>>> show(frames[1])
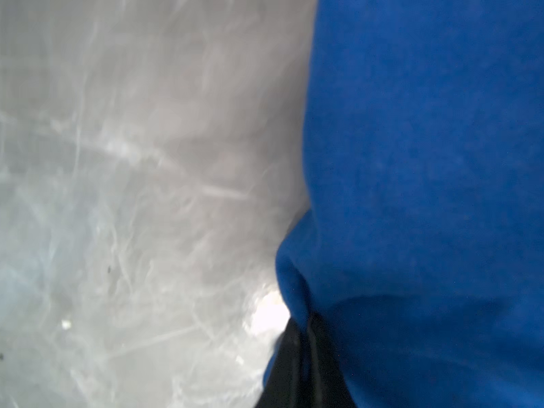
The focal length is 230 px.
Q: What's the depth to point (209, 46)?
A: 8.1 cm
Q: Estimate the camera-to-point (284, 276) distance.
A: 9.3 cm
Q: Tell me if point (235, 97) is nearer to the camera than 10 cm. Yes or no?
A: yes
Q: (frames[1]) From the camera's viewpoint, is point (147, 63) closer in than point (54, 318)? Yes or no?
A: yes
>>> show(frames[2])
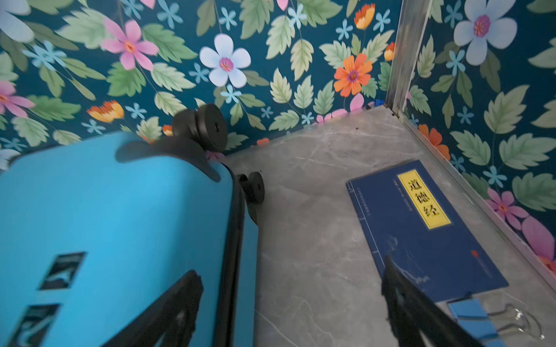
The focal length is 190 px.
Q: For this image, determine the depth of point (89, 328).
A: 11.2 cm
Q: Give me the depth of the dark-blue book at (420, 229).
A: 27.9 cm
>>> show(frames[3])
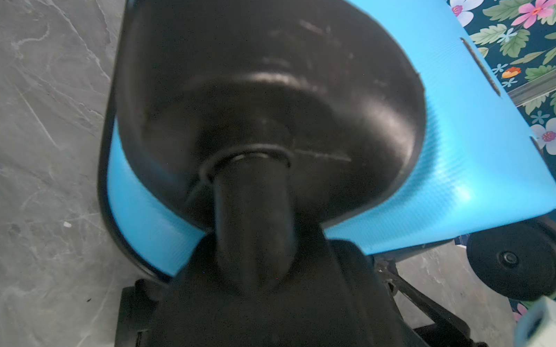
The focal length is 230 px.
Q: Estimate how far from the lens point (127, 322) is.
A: 7.6 cm
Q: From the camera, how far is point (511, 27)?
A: 47.3 cm
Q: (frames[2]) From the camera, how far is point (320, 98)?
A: 44.4 cm
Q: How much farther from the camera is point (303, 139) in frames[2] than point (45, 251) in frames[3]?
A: 26.0 cm
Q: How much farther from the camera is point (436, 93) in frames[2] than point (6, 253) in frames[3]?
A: 19.4 cm
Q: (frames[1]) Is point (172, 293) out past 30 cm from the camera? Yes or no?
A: no
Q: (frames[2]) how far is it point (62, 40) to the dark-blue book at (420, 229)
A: 58.0 cm
